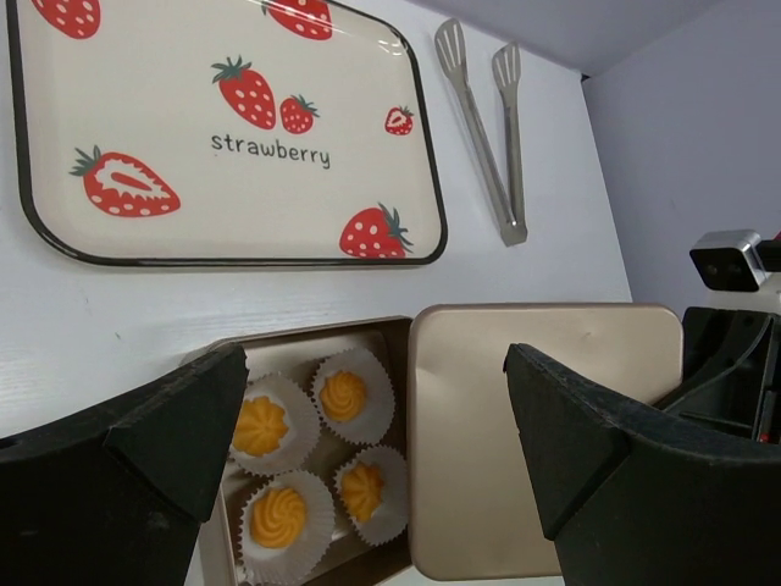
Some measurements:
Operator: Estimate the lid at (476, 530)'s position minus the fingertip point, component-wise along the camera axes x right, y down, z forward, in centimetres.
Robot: (5.9, 13.2, 15.5)
